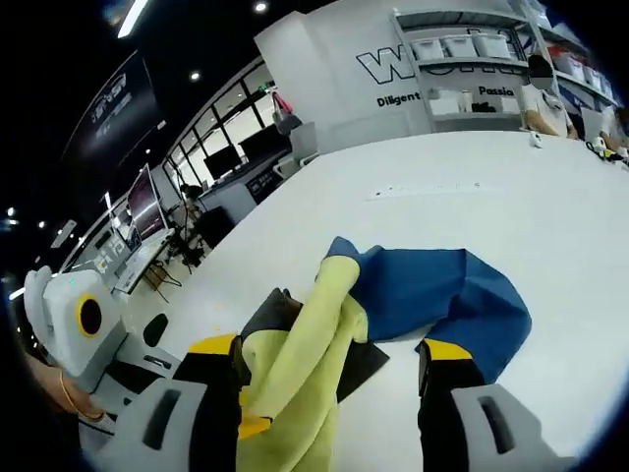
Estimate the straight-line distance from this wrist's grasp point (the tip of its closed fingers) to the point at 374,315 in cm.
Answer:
10.4

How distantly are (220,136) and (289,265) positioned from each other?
15.152ft

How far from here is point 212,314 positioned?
1.108 ft

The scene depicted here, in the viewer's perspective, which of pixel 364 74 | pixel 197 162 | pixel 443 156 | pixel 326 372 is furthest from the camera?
pixel 197 162

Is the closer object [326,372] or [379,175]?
[326,372]

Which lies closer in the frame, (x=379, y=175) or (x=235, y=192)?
(x=379, y=175)

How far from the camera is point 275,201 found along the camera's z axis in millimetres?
711

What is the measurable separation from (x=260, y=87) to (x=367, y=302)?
3932 millimetres

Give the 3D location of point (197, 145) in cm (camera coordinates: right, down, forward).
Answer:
(-319.8, -248.3, 392.7)

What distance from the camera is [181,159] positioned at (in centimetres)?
436.1

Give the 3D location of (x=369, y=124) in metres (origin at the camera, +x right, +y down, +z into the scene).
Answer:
(0.224, -0.645, 0.951)

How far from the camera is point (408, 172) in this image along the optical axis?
496mm

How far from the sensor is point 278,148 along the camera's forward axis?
2.646 m

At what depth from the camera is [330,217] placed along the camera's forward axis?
45.1cm

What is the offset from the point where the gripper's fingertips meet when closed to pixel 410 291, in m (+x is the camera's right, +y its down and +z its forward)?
(0.087, -0.002, 0.098)

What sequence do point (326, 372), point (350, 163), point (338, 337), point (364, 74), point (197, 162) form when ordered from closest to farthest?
point (326, 372), point (338, 337), point (350, 163), point (364, 74), point (197, 162)

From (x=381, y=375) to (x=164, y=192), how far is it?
6560 millimetres

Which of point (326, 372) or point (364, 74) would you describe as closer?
point (326, 372)

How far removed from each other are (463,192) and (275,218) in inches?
18.94

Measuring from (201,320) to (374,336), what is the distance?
33.0 cm

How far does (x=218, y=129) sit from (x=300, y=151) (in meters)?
2.822

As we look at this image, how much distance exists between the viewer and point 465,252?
0.761ft

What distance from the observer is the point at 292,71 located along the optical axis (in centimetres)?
186.5

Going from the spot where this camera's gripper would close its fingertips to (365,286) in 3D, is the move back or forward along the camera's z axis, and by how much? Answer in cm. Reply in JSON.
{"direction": "forward", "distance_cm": 12.4}

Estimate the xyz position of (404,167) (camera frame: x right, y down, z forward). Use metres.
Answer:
(0.222, -0.224, 0.535)

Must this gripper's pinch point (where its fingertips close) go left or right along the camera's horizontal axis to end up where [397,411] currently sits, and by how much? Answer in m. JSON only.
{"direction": "right", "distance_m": 0.051}

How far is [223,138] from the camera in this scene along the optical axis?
11.872 ft
